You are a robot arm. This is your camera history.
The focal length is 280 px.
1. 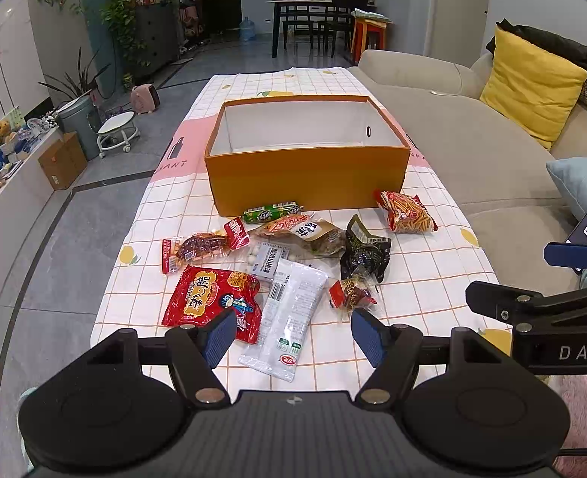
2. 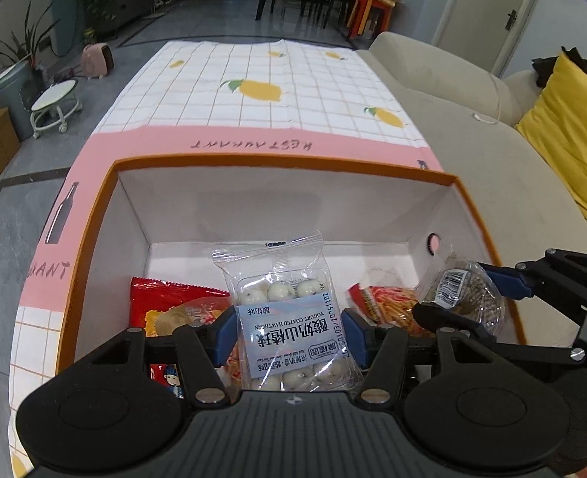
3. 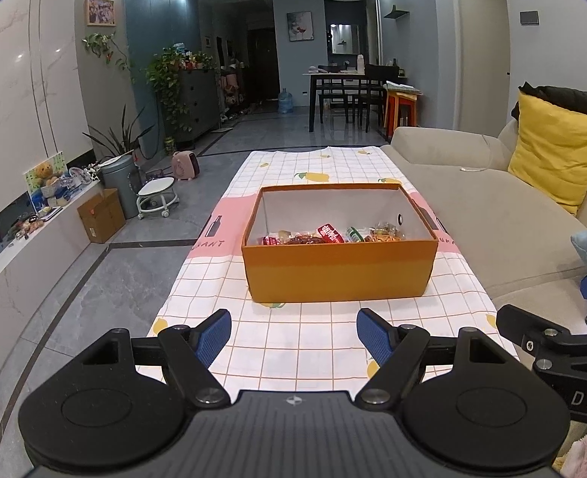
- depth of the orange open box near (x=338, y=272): 41.0 cm.
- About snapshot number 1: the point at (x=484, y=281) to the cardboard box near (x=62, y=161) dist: 186.9 cm.
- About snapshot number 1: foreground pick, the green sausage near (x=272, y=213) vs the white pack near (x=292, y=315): The white pack.
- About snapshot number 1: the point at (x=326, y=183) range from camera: 40.4 cm.
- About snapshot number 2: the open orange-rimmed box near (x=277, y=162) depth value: 19.7 cm.
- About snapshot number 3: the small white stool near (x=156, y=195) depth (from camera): 162.3 cm.
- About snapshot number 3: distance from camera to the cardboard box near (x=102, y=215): 141.1 cm.
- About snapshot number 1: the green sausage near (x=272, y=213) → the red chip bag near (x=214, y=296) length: 15.5 cm.
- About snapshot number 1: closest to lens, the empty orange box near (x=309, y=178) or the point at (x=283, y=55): The empty orange box near (x=309, y=178).
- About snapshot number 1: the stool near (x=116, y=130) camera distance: 131.4 cm.
